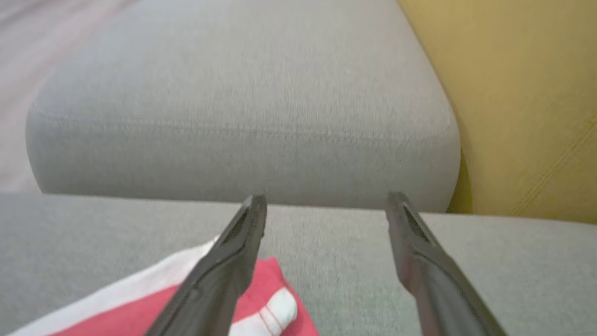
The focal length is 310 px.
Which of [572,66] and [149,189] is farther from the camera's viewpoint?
[149,189]

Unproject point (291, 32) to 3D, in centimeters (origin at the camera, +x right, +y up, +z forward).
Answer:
(-1.0, 19.8, 45.4)

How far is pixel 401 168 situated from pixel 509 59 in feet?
0.60

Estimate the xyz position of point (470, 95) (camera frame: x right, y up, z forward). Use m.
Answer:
(0.246, 0.104, 0.421)

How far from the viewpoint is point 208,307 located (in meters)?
0.06

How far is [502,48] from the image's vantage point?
0.36 m

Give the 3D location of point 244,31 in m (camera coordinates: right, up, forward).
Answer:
(-0.077, 0.194, 0.447)

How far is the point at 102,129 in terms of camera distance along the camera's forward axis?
0.36 m

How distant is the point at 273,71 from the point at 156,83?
137mm

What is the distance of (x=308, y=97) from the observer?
364 mm

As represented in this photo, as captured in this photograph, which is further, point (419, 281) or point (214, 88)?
point (214, 88)

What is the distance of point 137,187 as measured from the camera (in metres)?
0.38

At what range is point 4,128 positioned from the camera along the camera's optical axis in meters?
0.85

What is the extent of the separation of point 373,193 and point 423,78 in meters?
0.19

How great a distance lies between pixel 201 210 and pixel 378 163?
0.703ft

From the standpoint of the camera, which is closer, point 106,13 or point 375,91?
point 375,91

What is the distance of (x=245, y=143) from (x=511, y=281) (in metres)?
0.28

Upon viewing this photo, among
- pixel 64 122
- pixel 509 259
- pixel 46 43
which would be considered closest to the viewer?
pixel 509 259

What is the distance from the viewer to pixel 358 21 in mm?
518

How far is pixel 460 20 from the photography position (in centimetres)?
46.7

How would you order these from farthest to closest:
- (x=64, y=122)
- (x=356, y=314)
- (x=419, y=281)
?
(x=64, y=122)
(x=356, y=314)
(x=419, y=281)

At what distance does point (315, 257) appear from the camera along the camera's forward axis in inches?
7.58

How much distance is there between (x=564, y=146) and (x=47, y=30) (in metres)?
1.72
